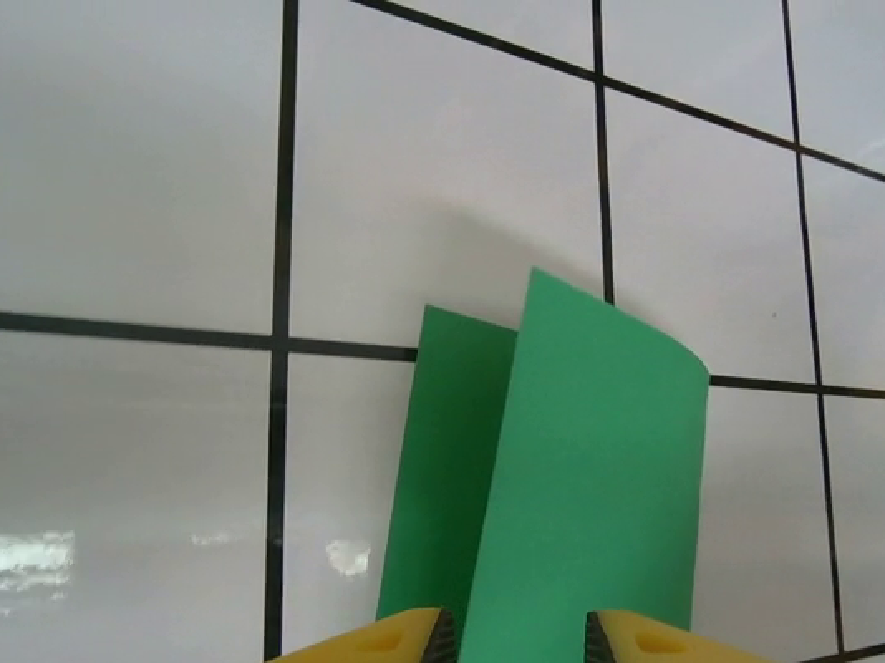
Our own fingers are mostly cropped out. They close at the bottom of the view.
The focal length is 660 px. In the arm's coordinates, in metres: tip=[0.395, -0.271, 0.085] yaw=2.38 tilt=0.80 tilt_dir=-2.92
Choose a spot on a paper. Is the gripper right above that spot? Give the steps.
Paper: at (600, 450)
Spot straight below the gripper: (360, 590)
Offset right in the picture ≈ 0.057 m
Offset up in the picture ≈ 0.036 m
Picture right, in the arm's axes = (cos(yaw), sin(yaw)) = (cos(2.38), sin(2.38)) = (-0.724, 0.690)
Picture up, in the arm's axes = (-sin(yaw), cos(yaw)) = (-0.690, -0.724)
Move = offset right × picture right + offset up × picture up = 0.057 × (-0.724, 0.690) + 0.036 × (-0.690, -0.724) = (-0.066, 0.013) m
Target = tip + move = (0.395, -0.271) + (-0.066, 0.013) = (0.329, -0.258) m
Length of the move = √((-0.066)² + 0.013²) = 0.067 m
Lined up (within 0.02 m)? 0.067 ≥ 0.02, so no
